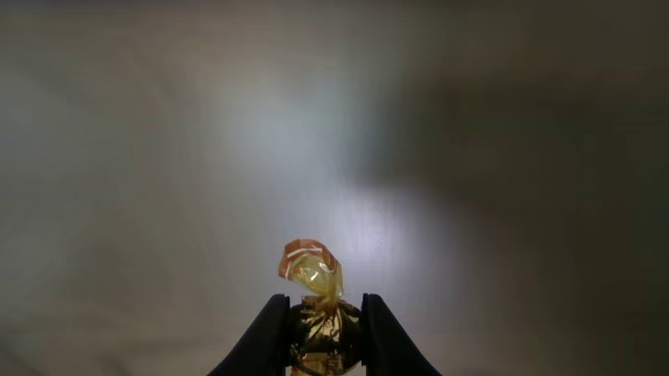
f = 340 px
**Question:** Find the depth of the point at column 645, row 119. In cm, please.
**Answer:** 19.0 cm

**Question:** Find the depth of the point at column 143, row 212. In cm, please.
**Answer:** 25.2 cm

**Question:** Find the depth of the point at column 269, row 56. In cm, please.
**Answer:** 21.8 cm

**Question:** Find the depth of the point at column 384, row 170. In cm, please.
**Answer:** 21.8 cm

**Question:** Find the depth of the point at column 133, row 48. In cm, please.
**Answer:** 23.2 cm

